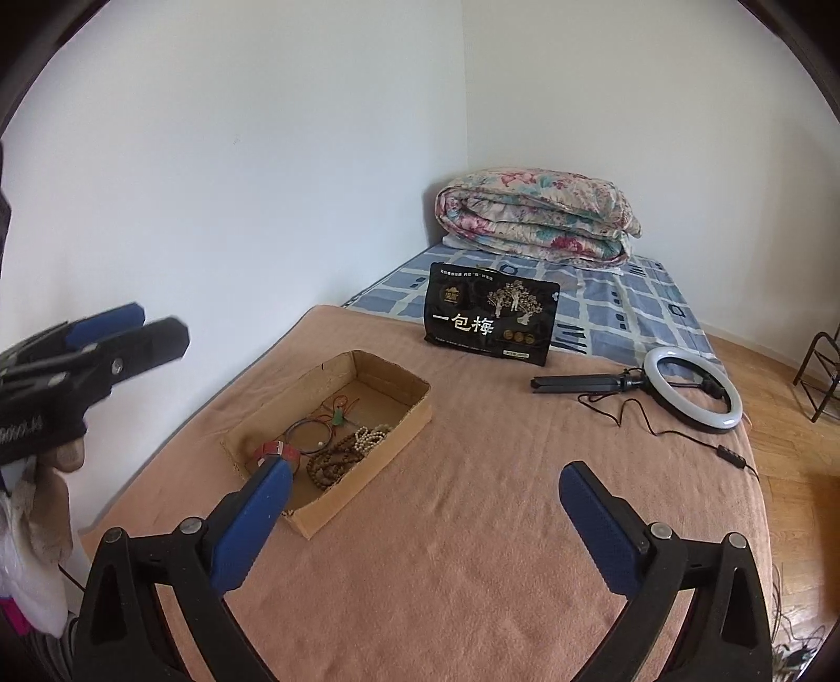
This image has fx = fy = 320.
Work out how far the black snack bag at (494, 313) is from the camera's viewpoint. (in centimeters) Looks like 55.8 cm.
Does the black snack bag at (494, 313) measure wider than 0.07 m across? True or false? true
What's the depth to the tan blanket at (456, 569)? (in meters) Roughly 0.289 m from the viewpoint.
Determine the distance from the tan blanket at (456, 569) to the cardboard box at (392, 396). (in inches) About 11.1 in, straight-line.
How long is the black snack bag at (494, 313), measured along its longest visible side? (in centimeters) Looks like 23.4 cm.
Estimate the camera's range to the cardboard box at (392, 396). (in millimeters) Somewhere near 503 mm.
